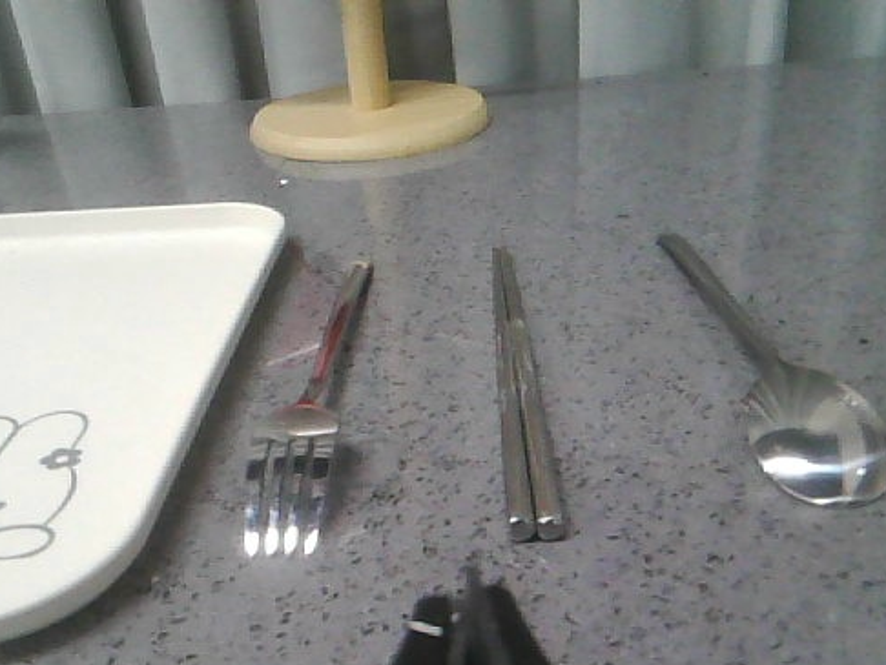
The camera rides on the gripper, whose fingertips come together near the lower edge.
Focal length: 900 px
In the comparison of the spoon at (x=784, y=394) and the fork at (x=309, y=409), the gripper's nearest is the fork.
